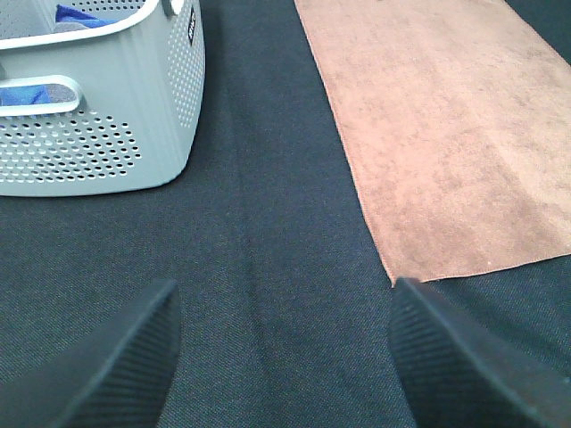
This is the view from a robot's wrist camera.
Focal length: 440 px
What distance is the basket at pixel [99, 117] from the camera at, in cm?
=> 38 cm
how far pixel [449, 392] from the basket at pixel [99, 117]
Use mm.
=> 364 mm
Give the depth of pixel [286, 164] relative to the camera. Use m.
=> 0.49 m
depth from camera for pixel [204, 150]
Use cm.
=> 51 cm
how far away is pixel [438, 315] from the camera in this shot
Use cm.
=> 9 cm
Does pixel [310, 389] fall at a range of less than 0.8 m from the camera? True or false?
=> true
